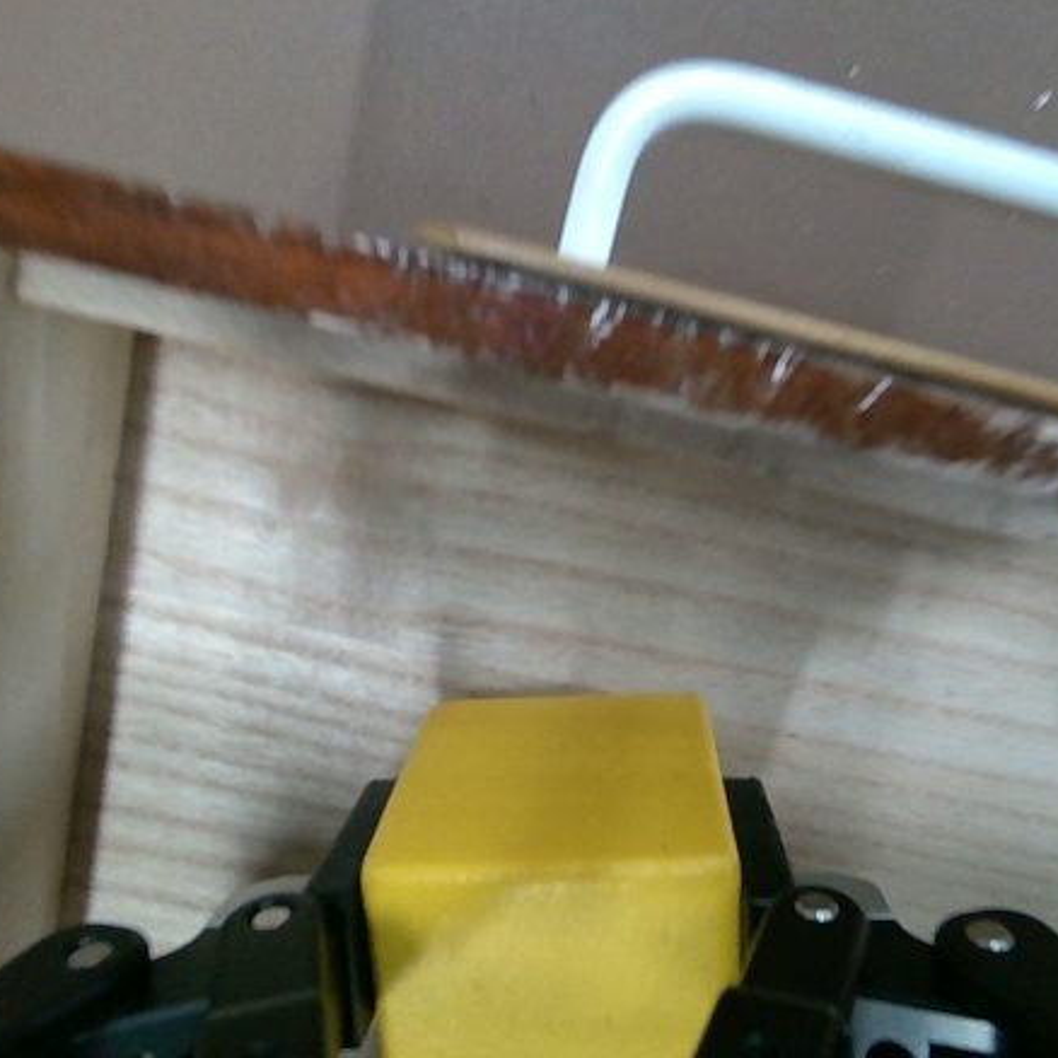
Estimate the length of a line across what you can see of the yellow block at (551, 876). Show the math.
Physical span ≈ 4.8 cm
Opposite edges: (363, 876), (737, 876)
Span in the image = 737 − 363 = 374 px
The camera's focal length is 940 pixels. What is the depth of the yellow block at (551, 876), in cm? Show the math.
Depth = focal length × physical span ÷ span in the image = 940 × 4.8 ÷ 374 = 12.1 cm
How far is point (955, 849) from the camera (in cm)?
19.2
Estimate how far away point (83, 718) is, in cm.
17.6
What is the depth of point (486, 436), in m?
0.169
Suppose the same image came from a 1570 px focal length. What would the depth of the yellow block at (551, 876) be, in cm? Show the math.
Depth = focal length × physical span ÷ span in the image = 1570 × 4.8 ÷ 374 = 20.1 cm
